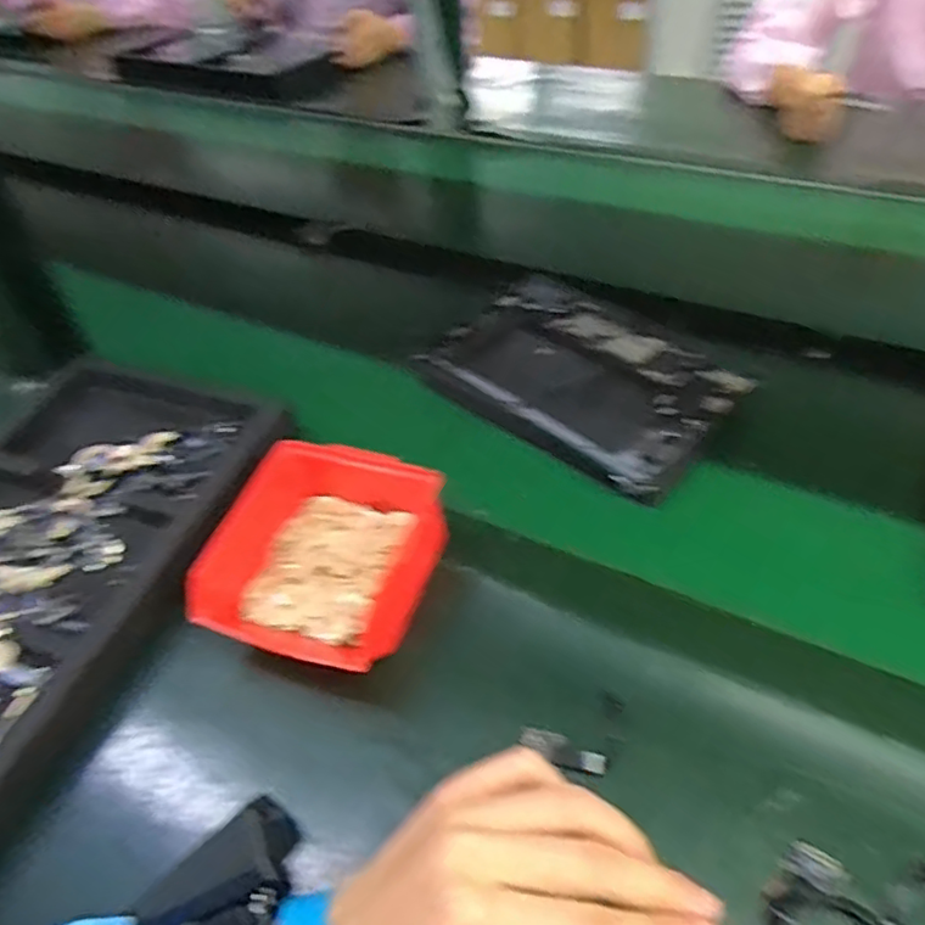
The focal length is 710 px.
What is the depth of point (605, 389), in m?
0.62
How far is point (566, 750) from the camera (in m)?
0.40
